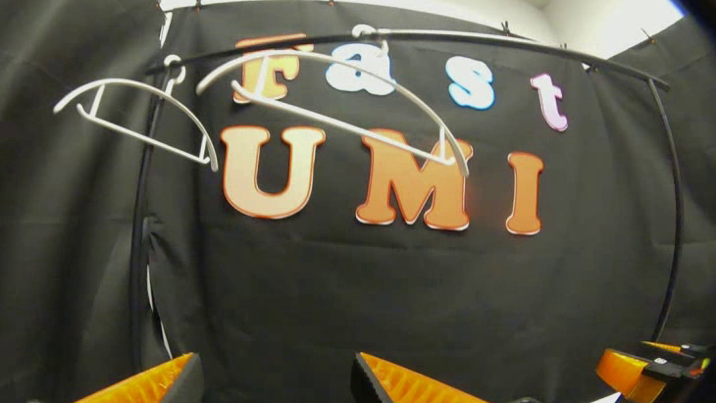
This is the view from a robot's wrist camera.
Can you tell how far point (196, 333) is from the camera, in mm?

885

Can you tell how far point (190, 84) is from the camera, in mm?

911

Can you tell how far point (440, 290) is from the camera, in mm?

923

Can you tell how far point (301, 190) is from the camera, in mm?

901

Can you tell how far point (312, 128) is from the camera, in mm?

912

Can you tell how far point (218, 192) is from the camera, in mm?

901

